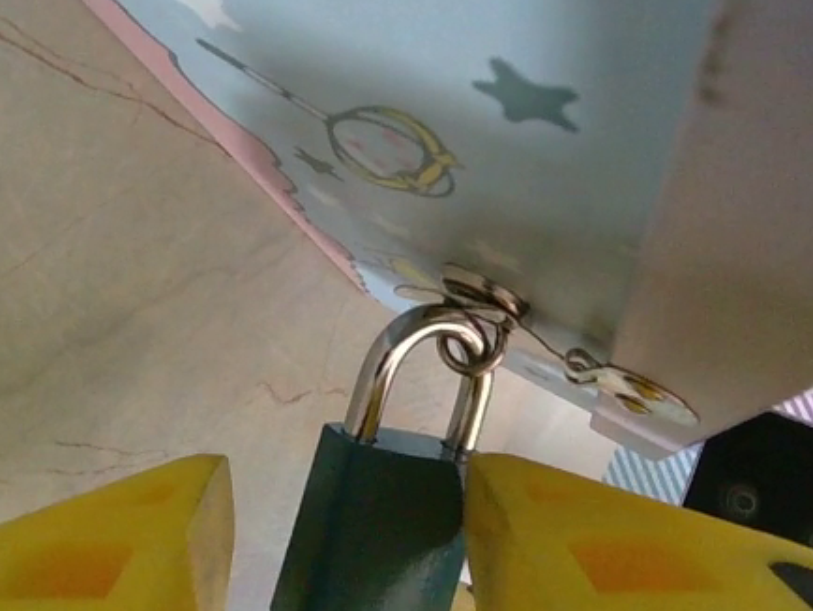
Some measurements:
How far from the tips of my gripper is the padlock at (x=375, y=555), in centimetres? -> about 0.8 cm
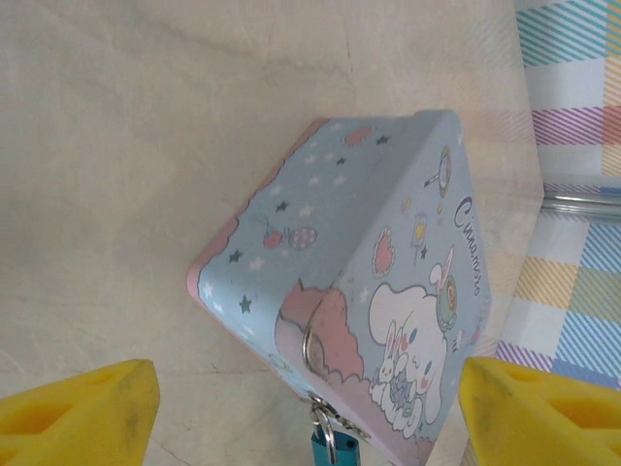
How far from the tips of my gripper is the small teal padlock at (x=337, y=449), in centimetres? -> about 12.6 cm
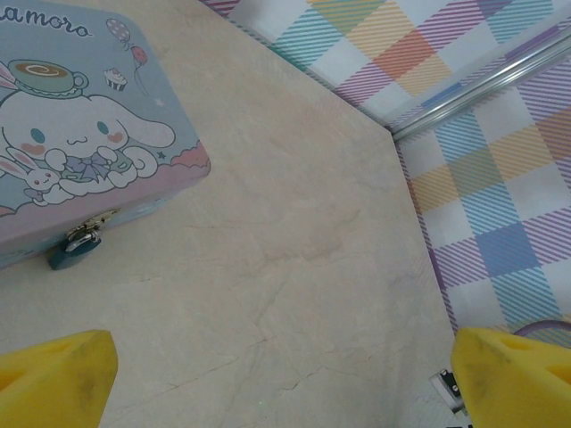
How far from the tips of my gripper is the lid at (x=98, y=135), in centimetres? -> about 16.6 cm
